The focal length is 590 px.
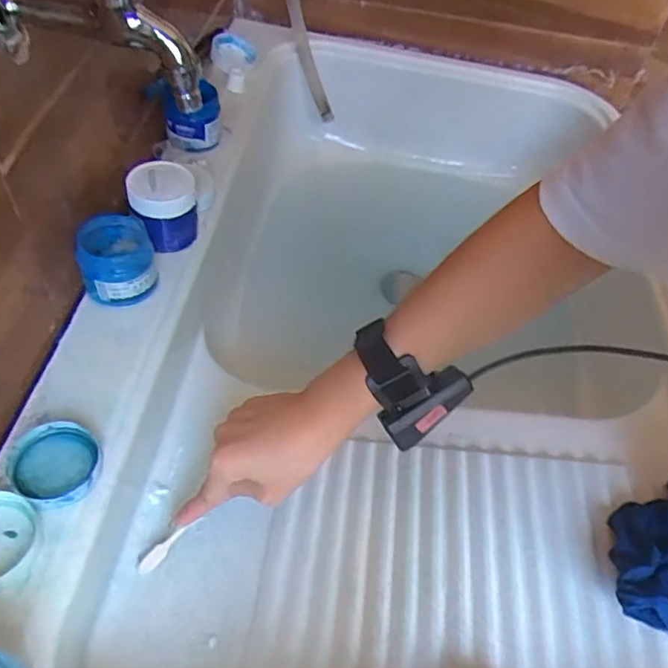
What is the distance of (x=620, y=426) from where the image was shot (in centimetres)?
52.1

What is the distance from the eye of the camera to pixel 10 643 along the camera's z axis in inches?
13.12

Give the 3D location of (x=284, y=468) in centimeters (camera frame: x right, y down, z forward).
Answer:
(-3.4, 9.3, 40.9)

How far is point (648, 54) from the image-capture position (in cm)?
90.6

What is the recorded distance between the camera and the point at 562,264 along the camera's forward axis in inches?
13.89

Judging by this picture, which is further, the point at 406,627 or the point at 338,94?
the point at 338,94

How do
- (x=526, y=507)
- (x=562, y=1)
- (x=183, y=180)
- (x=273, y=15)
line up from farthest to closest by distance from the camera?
(x=273, y=15) → (x=562, y=1) → (x=183, y=180) → (x=526, y=507)

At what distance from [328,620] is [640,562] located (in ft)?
0.722

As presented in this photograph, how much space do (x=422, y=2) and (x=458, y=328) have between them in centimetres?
67.5

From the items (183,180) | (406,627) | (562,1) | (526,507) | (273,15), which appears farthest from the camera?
(273,15)

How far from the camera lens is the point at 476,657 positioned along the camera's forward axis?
39.5 cm

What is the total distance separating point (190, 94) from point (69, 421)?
232 mm

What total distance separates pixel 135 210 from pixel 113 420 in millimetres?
183

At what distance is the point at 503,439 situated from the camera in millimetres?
508

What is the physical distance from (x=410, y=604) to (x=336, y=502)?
0.094 meters

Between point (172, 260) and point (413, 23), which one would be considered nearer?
point (172, 260)

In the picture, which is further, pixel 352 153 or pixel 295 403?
pixel 352 153

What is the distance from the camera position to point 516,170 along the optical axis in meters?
0.958

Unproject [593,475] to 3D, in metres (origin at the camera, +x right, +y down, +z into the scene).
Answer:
(0.212, 0.116, 0.483)

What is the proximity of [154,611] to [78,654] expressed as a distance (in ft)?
0.172

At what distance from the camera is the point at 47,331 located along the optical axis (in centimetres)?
45.1

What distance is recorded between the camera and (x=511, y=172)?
0.959 metres

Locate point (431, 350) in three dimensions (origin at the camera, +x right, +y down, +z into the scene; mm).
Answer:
(63, 11, 380)
